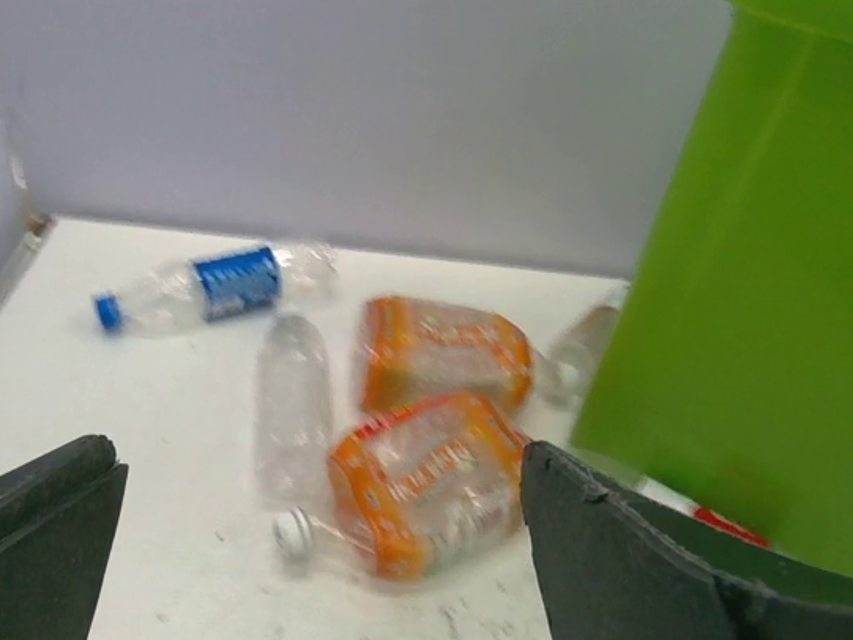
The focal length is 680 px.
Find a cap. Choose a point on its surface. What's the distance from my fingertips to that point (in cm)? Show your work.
Where the fingertips would meet: pixel (316, 452), depth ≈ 14.9 cm
Cap: pixel (295, 538), depth ≈ 45.6 cm
Ahead = object depth - fingertip depth = 45.6 - 14.9 = 30.7 cm
Right of the fingertips ≈ -2.4 cm
Down from the fingertips ≈ 9.2 cm
Distance = sqrt(ahead^2 + right^2 + down^2) = sqrt(30.7^2 + (-2.4)^2 + 9.2^2) = 32.1 cm
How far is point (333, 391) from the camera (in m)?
0.616
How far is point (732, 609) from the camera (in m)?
0.067
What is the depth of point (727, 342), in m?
0.424
